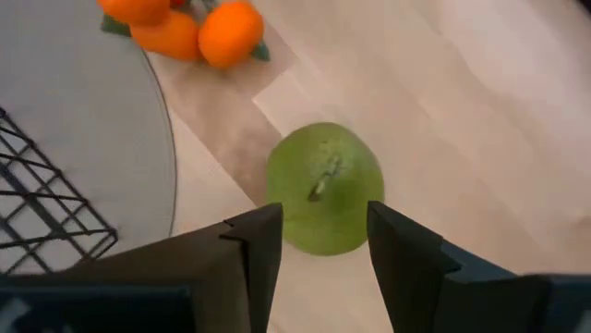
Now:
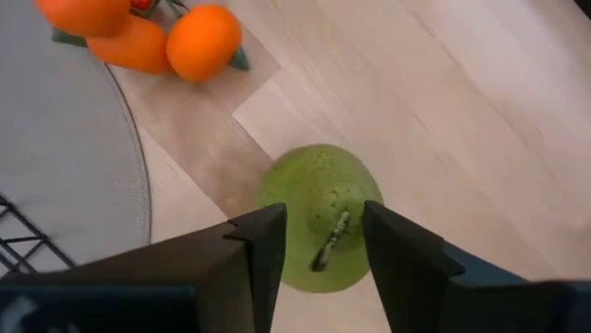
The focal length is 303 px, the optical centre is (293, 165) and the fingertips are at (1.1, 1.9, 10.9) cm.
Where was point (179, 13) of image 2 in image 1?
[210, 8]
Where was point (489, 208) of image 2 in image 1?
[491, 200]
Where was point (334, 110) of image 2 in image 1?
[346, 100]
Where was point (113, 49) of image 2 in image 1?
[153, 38]
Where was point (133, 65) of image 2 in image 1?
[169, 53]
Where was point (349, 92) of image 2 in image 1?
[360, 84]
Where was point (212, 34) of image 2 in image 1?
[238, 27]
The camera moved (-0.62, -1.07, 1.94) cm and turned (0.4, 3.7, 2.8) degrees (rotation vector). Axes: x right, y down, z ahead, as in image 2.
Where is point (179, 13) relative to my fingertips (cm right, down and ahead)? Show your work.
Same point in image 1: (210, 8)
Lens distortion: small
Corrected for the turn = (210, 8) rotated by (-0.4, -3.7, -2.8) degrees = (181, 12)
Parallax in x = 181 − 179 = 2 px, too small to triangulate
Depth by eye ≈ 18.4 cm
Right of the camera = (x − centre x) × depth / focal length = (179 − 293) × 18.4 / 303 = -6.9 cm
Down from the camera = (y − centre y) × depth / focal length = (13 − 165) × 18.4 / 303 = -9.2 cm
Offset = (right, down, depth) − fingertips = (-6.9, -9.2, 18.4) − (1.1, 1.9, 10.9) = (-8.0, -11.1, 7.5) cm
Would closing now pinch that exact spot? no
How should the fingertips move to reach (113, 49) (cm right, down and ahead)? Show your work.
Same point in image 1: (153, 38)
Lens distortion: small
Corrected for the turn = (153, 38) rotated by (-0.4, -3.7, -2.8) degrees = (123, 44)
Parallax in x = 123 − 113 = 10 px
Pixels from centre = 123 − 293 = -170 px
Depth = (focal length × move right − pixels from centre × move ahead) / parallax = (303 × (-0.62) − (-170) × 1.94) / 10 = (-187.86 − (-329.8)) / 10 = 141.94 / 10 = 14.2 cm
Right of the camera ≈ -8.6 cm
Down from the camera ≈ -5.5 cm
Offset = (right, down, depth) − fingertips = (-8.6, -5.5, 14.2) − (1.1, 1.9, 10.9) = (-9.7, -7.4, 3.3) cm
Would closing now pinch that exact spot? no
